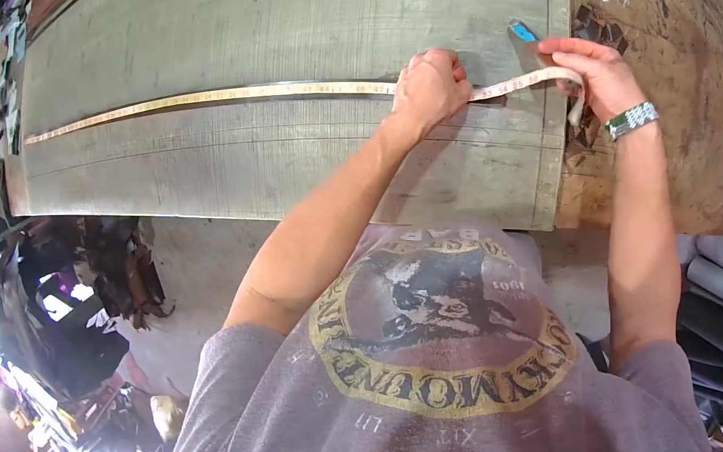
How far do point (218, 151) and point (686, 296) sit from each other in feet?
7.687

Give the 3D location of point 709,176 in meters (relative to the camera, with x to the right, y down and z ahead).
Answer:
(0.641, -0.101, 0.360)

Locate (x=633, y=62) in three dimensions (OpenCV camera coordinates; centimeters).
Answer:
(41.0, -26.8, 34.6)

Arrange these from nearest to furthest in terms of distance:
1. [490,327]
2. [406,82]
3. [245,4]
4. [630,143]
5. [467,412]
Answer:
[467,412] < [490,327] < [630,143] < [406,82] < [245,4]

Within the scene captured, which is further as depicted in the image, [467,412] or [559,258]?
[559,258]

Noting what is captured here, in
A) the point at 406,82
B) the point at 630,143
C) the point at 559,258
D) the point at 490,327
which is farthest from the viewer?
the point at 559,258

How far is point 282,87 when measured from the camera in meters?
0.457

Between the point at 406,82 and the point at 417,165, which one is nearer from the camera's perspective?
the point at 406,82

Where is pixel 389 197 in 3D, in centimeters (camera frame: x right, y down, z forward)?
(4.0, -4.1, 47.7)

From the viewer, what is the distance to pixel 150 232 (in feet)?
5.283

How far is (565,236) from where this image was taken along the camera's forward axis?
1.325 meters

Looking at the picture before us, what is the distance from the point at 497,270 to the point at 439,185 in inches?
7.80

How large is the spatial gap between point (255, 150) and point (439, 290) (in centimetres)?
36.4

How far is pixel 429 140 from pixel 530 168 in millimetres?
150

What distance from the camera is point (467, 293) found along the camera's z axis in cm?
25.8

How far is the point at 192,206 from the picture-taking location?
1.813 ft

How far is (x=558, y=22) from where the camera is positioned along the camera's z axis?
34.2 centimetres

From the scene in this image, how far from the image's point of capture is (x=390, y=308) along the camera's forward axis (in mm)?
264

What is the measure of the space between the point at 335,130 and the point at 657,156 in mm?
410

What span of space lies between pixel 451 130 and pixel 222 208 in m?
0.390

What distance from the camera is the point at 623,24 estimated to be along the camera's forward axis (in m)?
0.327

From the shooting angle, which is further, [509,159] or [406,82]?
[509,159]

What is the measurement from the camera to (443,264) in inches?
12.00
